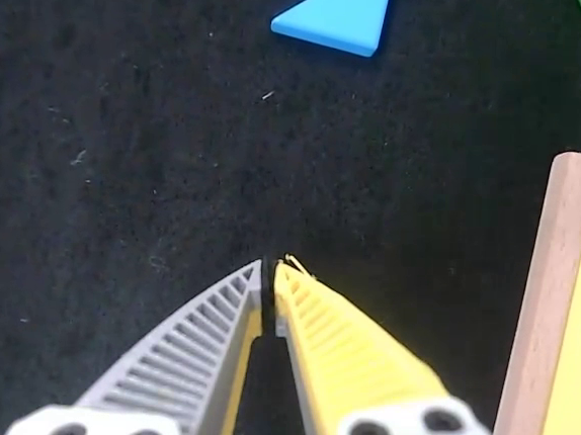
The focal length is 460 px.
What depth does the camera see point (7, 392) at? 5.5 inches
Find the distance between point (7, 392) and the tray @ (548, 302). 6.5 inches
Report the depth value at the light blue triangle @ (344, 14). 5.5 inches
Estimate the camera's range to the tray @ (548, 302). 5.6 inches
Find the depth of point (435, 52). 5.8 inches
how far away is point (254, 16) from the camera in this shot 5.7 inches
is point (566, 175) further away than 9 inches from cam no
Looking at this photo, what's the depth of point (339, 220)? 5.7 inches
